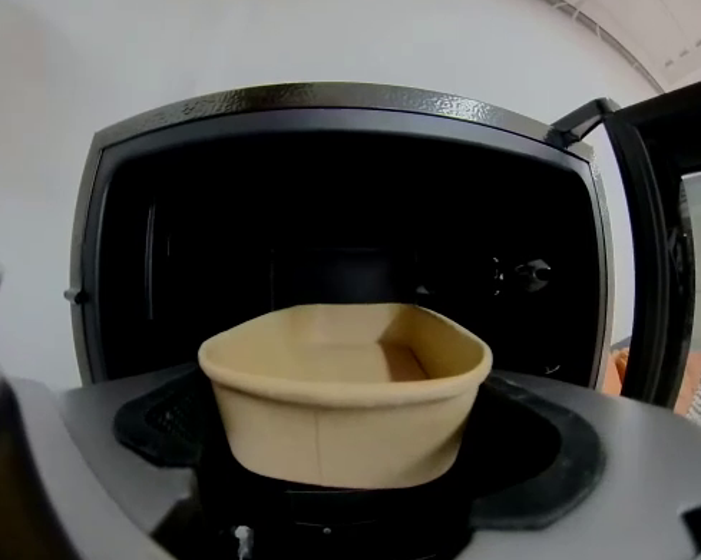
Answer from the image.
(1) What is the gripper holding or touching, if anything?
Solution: A tan, open-topped bowl
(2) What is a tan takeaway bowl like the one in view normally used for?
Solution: Holding food
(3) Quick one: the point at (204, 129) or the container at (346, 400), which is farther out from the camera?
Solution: point at (204, 129)
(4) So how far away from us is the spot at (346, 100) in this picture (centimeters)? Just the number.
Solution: 9.1
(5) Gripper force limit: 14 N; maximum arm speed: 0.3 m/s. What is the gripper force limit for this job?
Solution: 14 N
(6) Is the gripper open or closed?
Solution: Partly open, around an object
